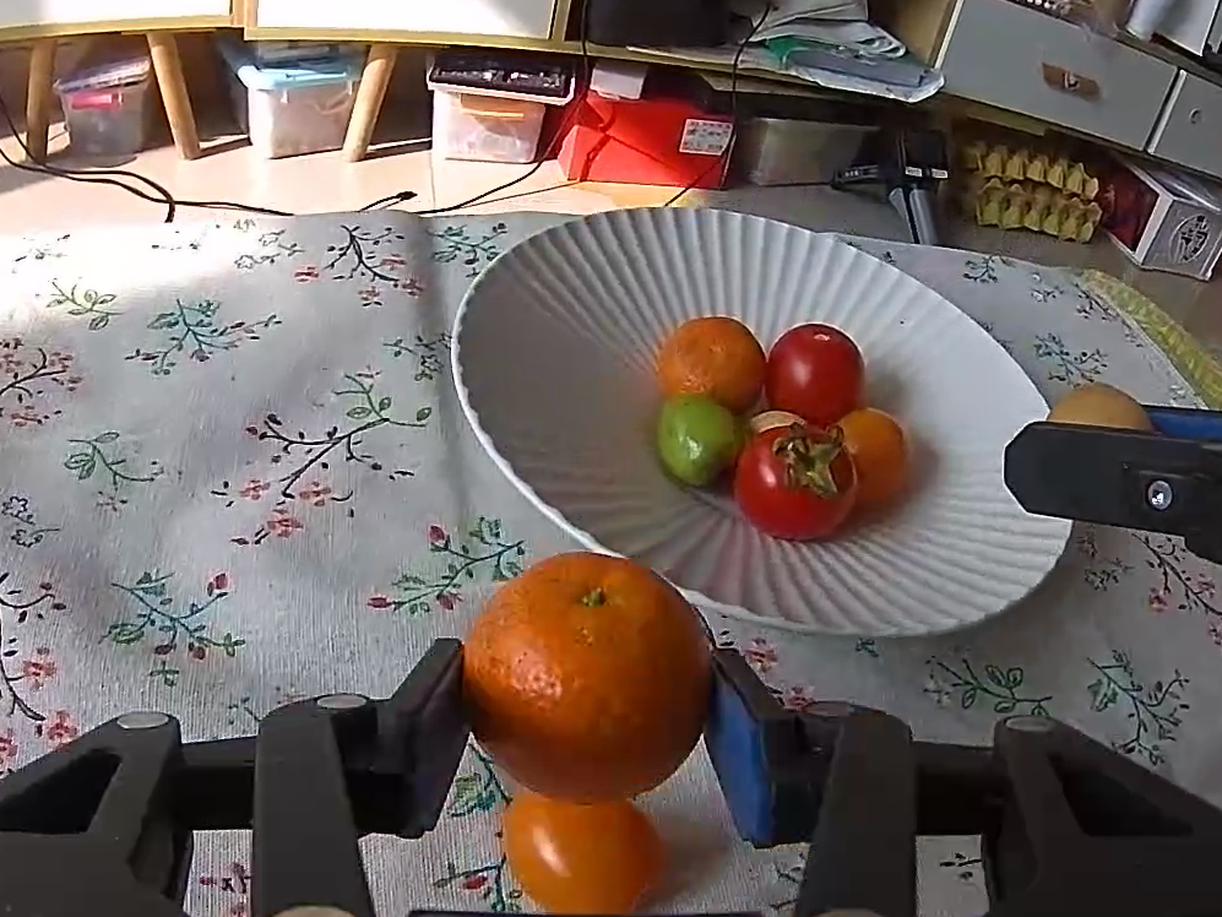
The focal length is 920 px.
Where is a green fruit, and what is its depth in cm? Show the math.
Location: (696, 432)
Edges: (699, 397), (699, 486)
Size in the image = 486 − 397 = 89 px
True size ≈ 2.8 cm
Depth = focal length × true size / size in the image = 920 × 2.8 / 89 = 28.9 cm
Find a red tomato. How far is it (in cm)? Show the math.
Location: (812, 365)
Edges: (766, 371), (863, 378)
Size in the image = √((863 − 766)² + (378 − 371)²) = 97 px
True size ≈ 3.4 cm
Depth = focal length × true size / size in the image = 920 × 3.4 / 97 = 32.2 cm
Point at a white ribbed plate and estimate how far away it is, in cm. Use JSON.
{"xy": [560, 327], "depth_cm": 31.2}
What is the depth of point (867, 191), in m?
1.298
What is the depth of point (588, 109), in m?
1.132
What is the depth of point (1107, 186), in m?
1.389
